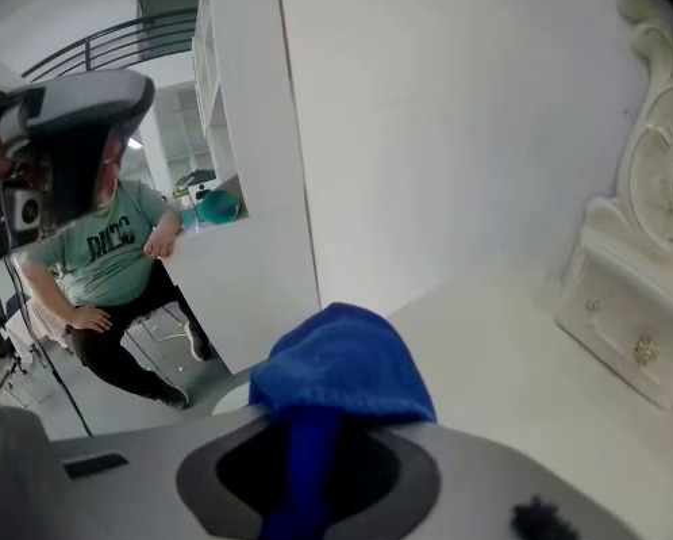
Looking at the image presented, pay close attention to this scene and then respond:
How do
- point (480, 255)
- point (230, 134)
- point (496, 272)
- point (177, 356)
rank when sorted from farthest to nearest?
point (177, 356) > point (230, 134) > point (480, 255) > point (496, 272)

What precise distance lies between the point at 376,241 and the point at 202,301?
70.6 centimetres

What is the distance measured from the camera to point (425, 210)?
419 mm

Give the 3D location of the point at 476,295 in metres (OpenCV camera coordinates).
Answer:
(0.157, 0.024, 0.206)

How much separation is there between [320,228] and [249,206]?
28.9 centimetres

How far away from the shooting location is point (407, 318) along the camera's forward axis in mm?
182

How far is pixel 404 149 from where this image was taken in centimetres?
40.5

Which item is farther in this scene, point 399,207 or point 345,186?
point 345,186

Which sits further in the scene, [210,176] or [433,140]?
[210,176]

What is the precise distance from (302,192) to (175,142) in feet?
15.102

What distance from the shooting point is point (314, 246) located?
92.7 centimetres

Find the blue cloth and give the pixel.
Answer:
[341, 359]

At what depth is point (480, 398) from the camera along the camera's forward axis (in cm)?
10.7

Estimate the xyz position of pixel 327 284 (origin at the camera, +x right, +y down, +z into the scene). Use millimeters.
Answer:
(-40, 68, 940)

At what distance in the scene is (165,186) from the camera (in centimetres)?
206.5

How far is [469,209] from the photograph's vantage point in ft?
1.102

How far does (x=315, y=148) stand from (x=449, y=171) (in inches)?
19.21

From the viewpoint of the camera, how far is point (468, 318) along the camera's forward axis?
0.577 ft
